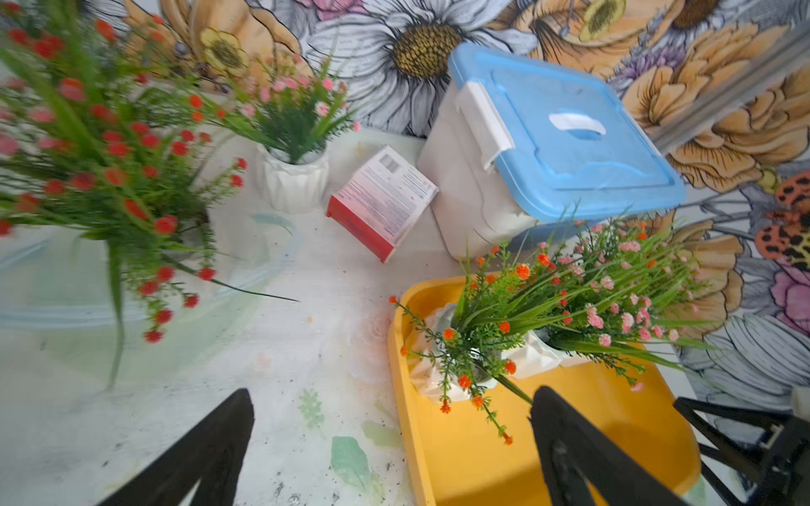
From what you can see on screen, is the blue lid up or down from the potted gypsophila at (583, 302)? Up
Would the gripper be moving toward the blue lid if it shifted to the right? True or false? True
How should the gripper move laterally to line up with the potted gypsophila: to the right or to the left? Right
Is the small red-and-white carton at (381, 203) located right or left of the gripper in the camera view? Left
